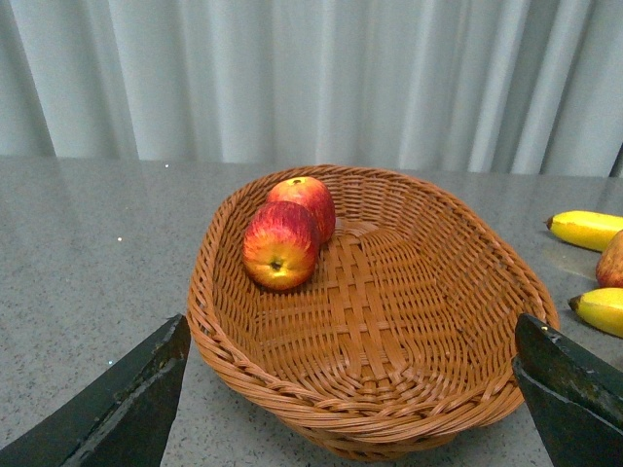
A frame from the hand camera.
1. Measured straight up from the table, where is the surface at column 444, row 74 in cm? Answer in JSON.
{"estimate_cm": 15.5}
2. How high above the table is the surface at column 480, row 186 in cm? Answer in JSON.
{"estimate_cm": 0.0}
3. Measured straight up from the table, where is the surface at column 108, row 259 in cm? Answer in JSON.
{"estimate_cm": 0.0}
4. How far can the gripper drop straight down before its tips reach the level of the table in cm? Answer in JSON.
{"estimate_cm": 14.7}
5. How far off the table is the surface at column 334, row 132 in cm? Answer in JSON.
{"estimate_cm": 6.1}
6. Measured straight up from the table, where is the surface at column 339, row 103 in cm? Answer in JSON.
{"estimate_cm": 10.8}
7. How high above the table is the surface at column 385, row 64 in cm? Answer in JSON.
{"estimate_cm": 16.6}
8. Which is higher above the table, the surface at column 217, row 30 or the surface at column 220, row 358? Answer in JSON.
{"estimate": "surface at column 217, row 30"}
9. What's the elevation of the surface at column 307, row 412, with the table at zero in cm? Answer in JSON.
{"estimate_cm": 6.5}
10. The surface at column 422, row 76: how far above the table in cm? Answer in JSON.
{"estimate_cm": 15.2}
